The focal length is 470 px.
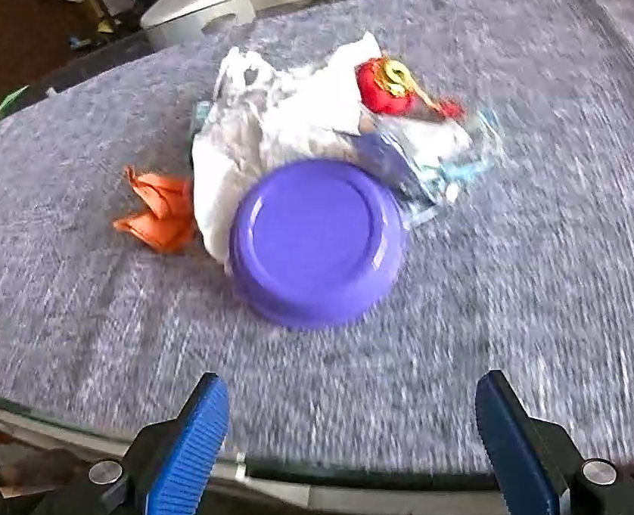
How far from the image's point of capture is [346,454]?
0.512ft

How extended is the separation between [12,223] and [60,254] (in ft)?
0.384

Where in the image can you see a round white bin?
(197, 7)

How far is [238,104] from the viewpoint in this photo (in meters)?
0.249

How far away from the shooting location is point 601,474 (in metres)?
0.066

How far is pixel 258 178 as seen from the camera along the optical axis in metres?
0.216

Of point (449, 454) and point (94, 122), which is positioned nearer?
point (449, 454)

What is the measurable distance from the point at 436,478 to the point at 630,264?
0.383 ft

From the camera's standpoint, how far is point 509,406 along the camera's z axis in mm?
91

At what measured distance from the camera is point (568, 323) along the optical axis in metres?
0.157

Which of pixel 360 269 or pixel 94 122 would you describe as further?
pixel 94 122

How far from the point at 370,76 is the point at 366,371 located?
0.163 m

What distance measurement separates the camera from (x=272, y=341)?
0.197m

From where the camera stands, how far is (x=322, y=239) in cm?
18.7

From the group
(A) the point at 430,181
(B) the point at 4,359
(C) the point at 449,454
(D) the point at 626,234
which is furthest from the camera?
(B) the point at 4,359

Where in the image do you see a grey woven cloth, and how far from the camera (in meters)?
(122, 313), 0.235 meters

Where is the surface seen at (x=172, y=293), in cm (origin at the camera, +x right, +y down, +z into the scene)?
(-7.4, 1.8, 23.2)

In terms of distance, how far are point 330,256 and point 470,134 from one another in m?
0.111

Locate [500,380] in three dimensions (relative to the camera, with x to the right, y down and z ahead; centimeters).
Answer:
(4.3, 2.9, 10.2)
